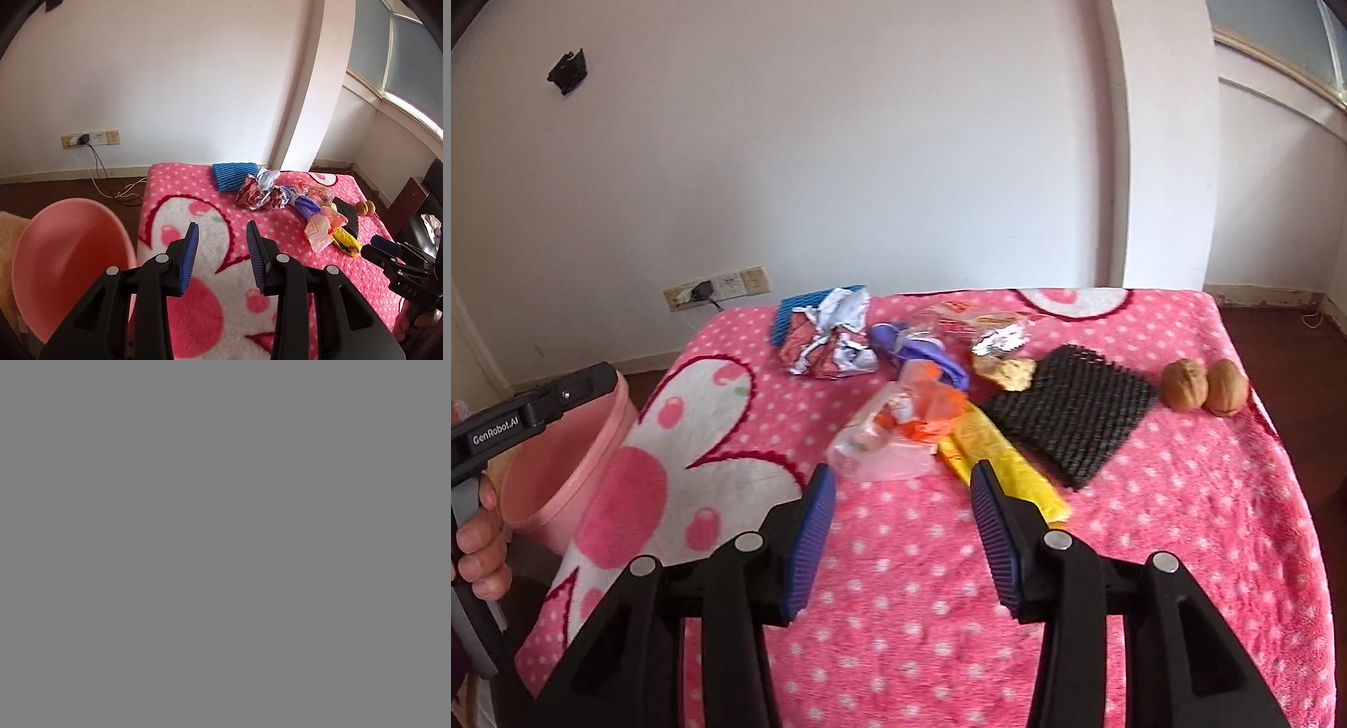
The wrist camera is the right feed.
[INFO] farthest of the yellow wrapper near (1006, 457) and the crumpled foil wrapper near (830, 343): the crumpled foil wrapper
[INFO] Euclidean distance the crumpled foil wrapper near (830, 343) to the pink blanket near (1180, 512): 25.2 cm
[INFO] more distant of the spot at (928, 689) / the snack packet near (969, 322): the snack packet near (969, 322)
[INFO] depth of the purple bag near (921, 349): 24.3 cm
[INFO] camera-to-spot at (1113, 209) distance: 77.4 cm
